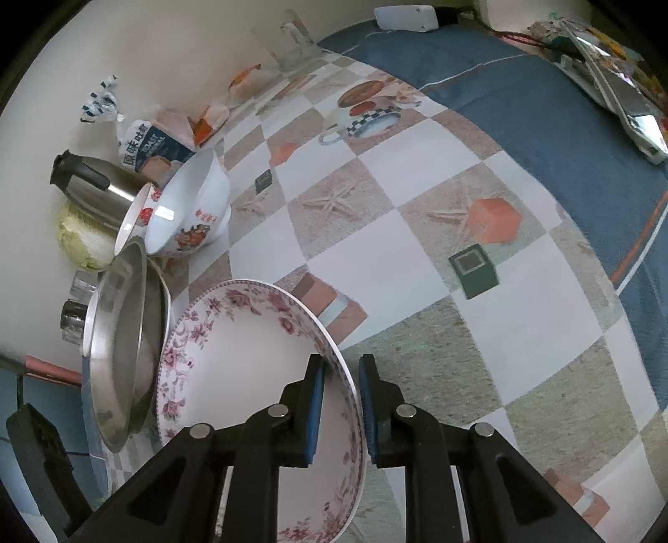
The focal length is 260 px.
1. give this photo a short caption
gripper reaching for a plate on a checkered tablecloth
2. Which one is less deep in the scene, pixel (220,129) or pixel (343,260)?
pixel (343,260)
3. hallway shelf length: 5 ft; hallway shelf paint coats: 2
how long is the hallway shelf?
5 ft
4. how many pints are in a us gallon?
8 pints
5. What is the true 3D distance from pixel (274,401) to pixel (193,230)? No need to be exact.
0.14 meters
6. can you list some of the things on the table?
plate, cup, bowls, metal bowl, kettle, cabbage, plastic bags, colored blocks
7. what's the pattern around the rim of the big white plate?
pinkish-red flowers
